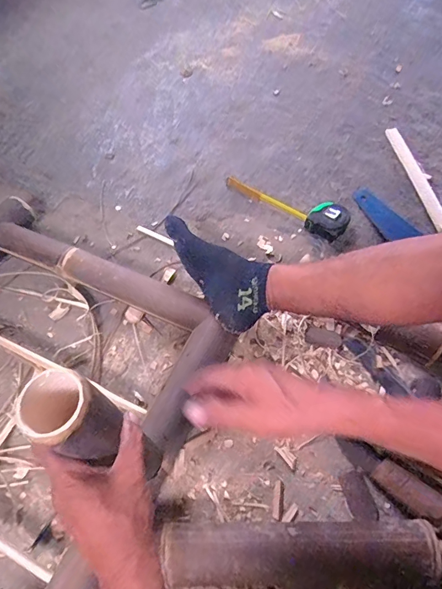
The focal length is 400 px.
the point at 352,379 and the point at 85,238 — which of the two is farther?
the point at 85,238

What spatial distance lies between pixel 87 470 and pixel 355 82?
1155 millimetres

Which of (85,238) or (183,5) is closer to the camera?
(85,238)

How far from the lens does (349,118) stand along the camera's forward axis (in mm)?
1028

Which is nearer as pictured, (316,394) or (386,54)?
(316,394)

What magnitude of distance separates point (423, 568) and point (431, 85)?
1.145 metres

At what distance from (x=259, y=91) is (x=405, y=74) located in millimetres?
418

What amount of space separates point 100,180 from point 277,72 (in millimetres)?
596

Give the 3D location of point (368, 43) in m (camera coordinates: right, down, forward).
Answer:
(0.446, -0.759, 1.206)

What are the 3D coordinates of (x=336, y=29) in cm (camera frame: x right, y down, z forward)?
(35.6, -81.8, 122.9)

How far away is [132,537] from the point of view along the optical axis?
12.94 inches

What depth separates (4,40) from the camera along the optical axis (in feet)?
3.912

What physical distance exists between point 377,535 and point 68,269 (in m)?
0.639

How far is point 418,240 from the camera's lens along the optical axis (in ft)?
1.658

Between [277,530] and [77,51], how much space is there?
4.436ft

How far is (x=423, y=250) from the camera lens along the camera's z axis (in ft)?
1.592

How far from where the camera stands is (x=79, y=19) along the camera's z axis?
127.5 cm

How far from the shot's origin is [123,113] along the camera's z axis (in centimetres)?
105.4

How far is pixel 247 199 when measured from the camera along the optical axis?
89.3 centimetres

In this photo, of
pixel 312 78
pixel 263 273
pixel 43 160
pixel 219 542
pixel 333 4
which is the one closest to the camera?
pixel 219 542

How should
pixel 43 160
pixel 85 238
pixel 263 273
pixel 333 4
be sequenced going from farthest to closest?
pixel 333 4 > pixel 43 160 > pixel 85 238 > pixel 263 273

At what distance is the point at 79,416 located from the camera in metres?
0.304

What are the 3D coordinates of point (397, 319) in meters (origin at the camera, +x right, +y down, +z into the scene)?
(0.230, 0.033, 0.521)
